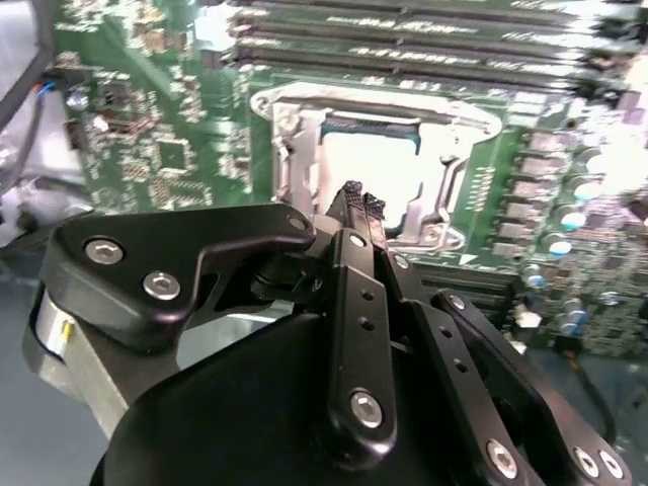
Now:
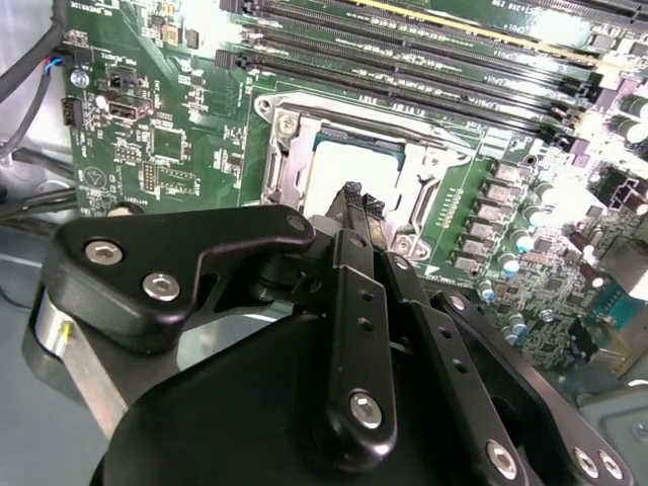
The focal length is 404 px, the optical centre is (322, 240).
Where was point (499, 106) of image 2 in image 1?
[526, 66]
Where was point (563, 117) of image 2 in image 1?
[606, 69]
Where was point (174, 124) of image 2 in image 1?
[176, 134]
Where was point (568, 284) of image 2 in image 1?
[632, 261]
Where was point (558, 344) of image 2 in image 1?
[626, 329]
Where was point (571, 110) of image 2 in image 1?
[616, 58]
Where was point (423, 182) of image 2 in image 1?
[447, 164]
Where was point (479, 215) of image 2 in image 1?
[515, 193]
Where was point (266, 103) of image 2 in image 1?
[264, 100]
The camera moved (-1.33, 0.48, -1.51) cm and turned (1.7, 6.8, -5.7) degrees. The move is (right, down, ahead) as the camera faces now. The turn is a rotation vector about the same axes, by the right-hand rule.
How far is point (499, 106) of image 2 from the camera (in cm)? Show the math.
Match in image 1: (526, 66)
Lens distortion: small
With the camera's turn undone = (526, 66) rotated by (-1.7, -6.8, 5.7) degrees = (482, 106)
Disparity in x = 482 - 499 = -17 px
Pixels from centre = 482 - 322 = 160 px
Depth = (focal length * move right - pixels from centre * move ahead) / disparity = (404 * (-1.33) - 160 * (-1.51)) / (-17) = (-537.32 - (-241.6)) / (-17) = -295.72 / (-17) = 17.4 cm
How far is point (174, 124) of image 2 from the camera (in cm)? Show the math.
Match in image 1: (176, 134)
Lens distortion: small
With the camera's turn undone = (176, 134) rotated by (-1.7, -6.8, 5.7) degrees = (132, 125)
Disparity in x = 132 - 174 = -42 px
Pixels from centre = 132 - 322 = -190 px
Depth = (focal length * move right - pixels from centre * move ahead) / disparity = (404 * (-1.33) - (-190) * (-1.51)) / (-42) = (-537.32 - 286.9) / (-42) = -824.22 / (-42) = 19.6 cm
